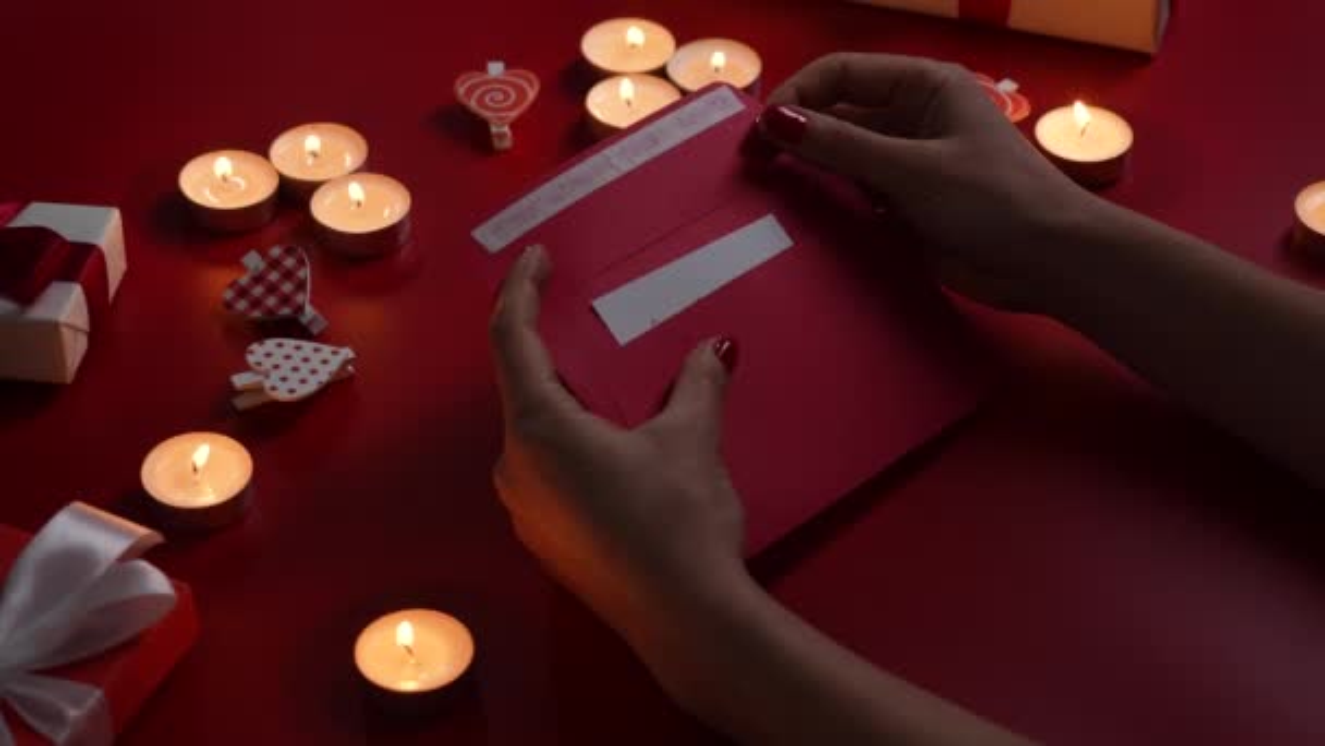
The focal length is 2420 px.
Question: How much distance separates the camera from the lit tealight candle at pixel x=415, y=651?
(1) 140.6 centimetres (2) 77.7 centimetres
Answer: 2

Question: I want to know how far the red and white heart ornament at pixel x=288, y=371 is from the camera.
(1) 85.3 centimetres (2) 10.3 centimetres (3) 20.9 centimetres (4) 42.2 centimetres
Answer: 1

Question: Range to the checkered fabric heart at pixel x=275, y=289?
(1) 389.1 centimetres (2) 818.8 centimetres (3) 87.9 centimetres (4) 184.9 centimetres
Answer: 3

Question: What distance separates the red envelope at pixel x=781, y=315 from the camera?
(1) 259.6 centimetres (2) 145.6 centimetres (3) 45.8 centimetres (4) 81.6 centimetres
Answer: 4

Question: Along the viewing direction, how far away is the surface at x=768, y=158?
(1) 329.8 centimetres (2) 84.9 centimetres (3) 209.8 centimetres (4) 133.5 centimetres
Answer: 2

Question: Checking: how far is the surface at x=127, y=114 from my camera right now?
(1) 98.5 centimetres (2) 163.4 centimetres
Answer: 1

